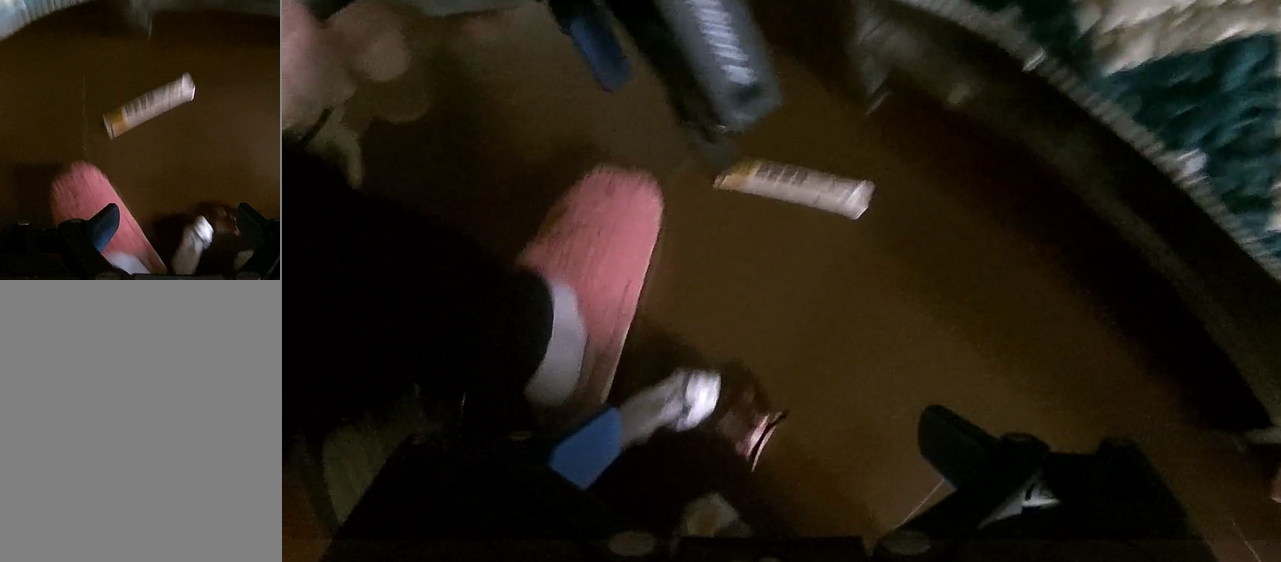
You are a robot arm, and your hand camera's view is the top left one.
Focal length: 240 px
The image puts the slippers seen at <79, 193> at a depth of 33.8 cm.
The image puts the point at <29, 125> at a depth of 40.3 cm.
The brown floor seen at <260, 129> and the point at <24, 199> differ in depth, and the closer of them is the brown floor seen at <260, 129>.
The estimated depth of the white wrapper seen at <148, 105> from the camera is 36.2 cm.
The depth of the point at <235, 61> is 33.4 cm.
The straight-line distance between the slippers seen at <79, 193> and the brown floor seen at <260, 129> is 29.1 cm.
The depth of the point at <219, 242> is 36.7 cm.
